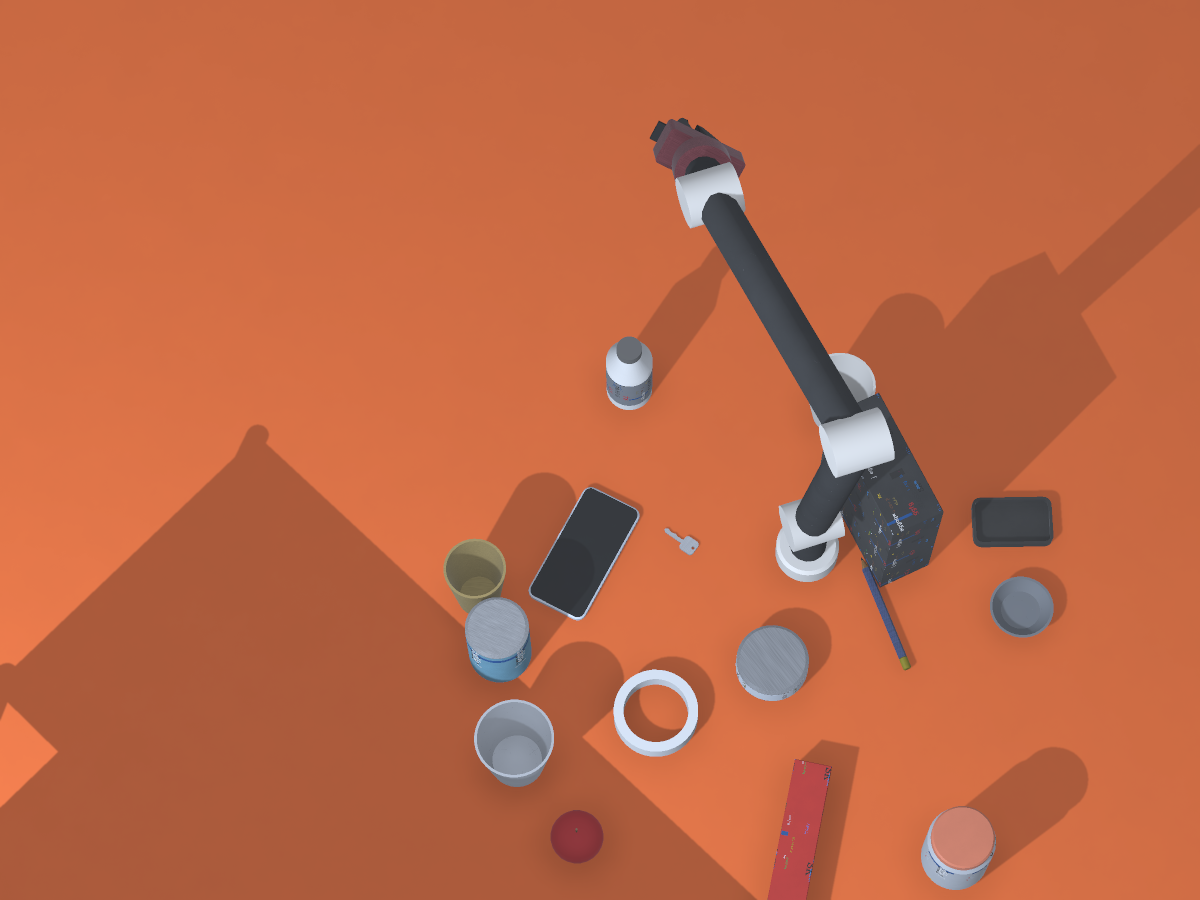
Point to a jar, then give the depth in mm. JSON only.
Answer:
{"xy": [958, 848], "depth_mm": 3588}

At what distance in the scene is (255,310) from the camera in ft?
12.908

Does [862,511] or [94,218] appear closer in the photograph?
[862,511]

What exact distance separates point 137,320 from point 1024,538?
3.651ft

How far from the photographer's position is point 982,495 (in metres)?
3.845

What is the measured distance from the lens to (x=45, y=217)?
3979mm

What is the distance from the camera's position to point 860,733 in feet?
12.294

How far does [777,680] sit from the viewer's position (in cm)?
373.4

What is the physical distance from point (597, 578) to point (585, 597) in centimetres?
2.8

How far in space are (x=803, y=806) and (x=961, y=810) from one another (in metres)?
0.190

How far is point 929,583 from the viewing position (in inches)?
149.92

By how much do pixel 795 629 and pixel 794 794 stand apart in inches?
8.35

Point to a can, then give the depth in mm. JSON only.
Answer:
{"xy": [498, 639], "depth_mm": 3676}

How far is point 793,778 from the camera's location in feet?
12.112

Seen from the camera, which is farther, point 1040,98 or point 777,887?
point 1040,98

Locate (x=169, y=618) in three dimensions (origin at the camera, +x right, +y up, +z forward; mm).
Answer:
(-512, -200, 3803)

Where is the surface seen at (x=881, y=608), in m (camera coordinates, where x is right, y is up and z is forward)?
(0.333, -0.188, 3.789)

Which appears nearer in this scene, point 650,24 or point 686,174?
point 686,174

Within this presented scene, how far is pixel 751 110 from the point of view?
4019mm
